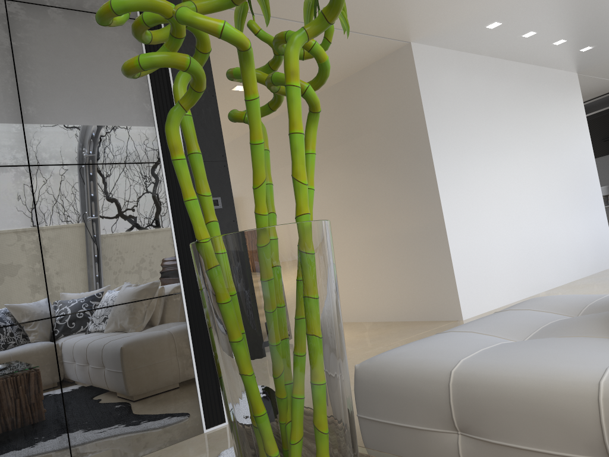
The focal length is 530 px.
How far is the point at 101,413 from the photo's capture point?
271 centimetres

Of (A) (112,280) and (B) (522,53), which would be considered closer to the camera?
(A) (112,280)

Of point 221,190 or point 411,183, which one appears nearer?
point 221,190

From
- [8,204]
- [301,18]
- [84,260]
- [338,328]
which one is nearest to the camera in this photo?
[338,328]

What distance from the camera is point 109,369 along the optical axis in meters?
2.76

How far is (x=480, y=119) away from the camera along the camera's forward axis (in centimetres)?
605

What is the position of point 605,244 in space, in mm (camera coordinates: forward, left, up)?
(7568, -4323, -235)

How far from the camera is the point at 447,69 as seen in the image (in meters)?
5.80

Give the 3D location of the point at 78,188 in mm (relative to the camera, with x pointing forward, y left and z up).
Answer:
(2807, 1201, 211)

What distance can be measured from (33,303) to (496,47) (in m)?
5.55

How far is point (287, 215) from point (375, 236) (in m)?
1.68

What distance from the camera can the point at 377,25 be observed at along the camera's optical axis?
4.91 m

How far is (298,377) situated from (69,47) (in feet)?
9.28

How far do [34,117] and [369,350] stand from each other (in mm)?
3181

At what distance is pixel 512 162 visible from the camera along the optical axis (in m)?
6.34

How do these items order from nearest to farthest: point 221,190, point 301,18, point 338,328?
point 338,328
point 221,190
point 301,18

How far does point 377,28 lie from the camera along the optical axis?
4968 mm

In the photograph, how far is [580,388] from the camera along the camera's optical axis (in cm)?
137

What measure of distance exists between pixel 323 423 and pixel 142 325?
8.00ft

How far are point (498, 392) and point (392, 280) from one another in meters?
4.47

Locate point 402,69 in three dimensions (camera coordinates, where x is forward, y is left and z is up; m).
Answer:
(5.58, -1.04, 1.68)

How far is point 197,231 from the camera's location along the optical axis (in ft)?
2.30

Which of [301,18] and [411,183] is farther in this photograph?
[411,183]
